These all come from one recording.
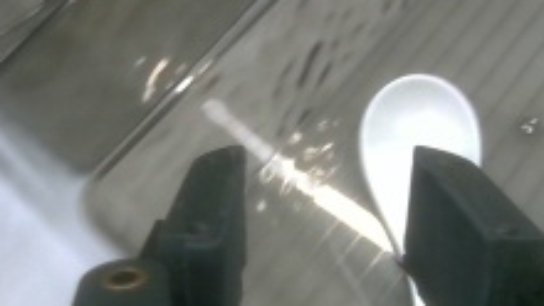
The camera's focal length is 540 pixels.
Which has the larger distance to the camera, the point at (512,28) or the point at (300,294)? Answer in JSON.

{"answer": "point at (512,28)"}

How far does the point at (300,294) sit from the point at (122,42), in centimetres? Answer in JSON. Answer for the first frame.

{"answer_cm": 15.5}

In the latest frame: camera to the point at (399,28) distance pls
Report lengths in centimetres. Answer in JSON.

{"answer_cm": 24.0}

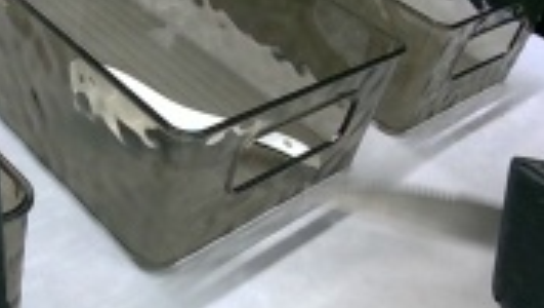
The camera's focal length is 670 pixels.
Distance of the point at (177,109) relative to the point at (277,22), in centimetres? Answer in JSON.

{"answer_cm": 7.6}

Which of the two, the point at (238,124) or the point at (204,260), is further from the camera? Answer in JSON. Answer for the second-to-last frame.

{"answer": "point at (238,124)"}

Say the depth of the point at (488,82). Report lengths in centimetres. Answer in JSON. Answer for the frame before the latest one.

{"answer_cm": 22.1}

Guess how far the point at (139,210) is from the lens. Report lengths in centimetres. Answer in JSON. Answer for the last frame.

{"answer_cm": 26.6}

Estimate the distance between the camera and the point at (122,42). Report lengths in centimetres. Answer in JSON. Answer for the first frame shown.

{"answer_cm": 27.0}

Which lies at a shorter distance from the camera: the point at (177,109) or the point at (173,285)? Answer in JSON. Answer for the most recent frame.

{"answer": "point at (173,285)"}

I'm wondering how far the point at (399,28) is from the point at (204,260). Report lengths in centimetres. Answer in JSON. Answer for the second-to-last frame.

{"answer_cm": 19.4}

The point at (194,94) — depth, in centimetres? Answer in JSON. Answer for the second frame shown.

{"answer_cm": 39.2}

